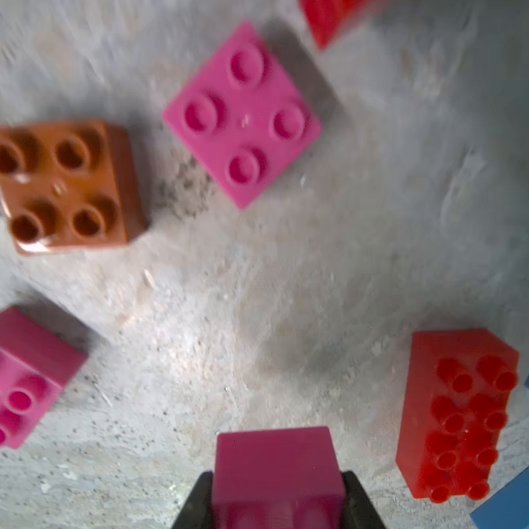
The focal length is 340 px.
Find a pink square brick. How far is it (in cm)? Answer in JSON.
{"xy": [241, 118], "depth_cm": 8.8}
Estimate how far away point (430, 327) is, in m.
0.134
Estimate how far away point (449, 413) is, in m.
0.122
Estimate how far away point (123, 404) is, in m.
0.134
